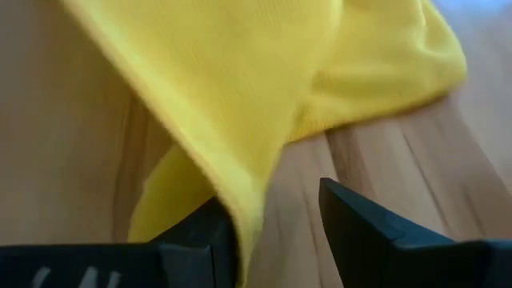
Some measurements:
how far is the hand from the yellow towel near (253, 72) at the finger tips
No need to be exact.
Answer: 6 centimeters
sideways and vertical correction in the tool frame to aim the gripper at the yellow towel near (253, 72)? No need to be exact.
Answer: left: 1 centimeter; up: 4 centimeters
